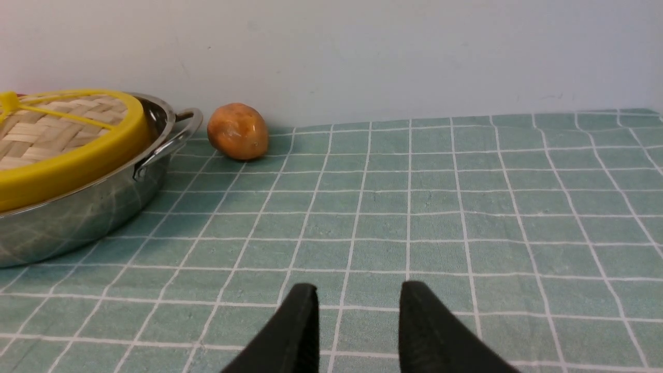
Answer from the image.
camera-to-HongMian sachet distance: not in this picture
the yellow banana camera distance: not in the image
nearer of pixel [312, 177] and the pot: the pot
